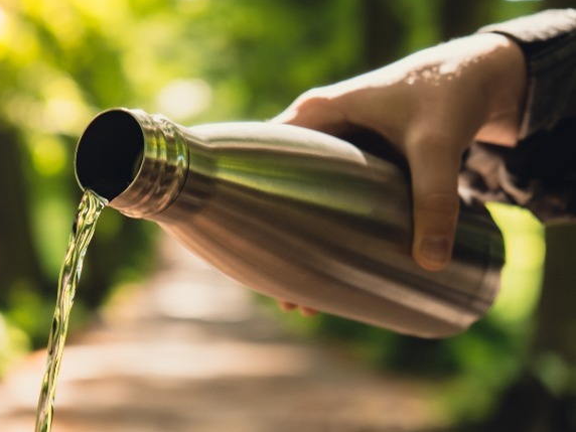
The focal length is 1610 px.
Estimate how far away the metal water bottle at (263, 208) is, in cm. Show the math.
Opposite edges: (77, 143), (500, 286)
Real span ≈ 20.2 cm
Span in the image = sqrt((500 - 77)^2 + (286 - 143)^2) = 447 px
Distance = focal length * real span / span in the image = 1610 * 20.2 / 447 = 72.8 cm
